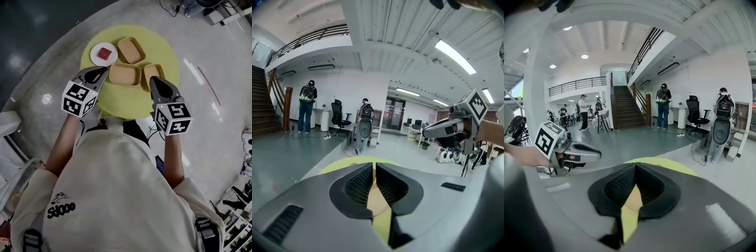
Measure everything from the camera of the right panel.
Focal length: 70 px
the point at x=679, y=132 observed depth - 197 cm
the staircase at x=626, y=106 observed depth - 380 cm
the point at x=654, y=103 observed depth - 437 cm
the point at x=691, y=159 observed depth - 122 cm
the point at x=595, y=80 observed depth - 531 cm
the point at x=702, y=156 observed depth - 119 cm
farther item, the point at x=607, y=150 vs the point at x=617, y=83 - the point at x=617, y=83
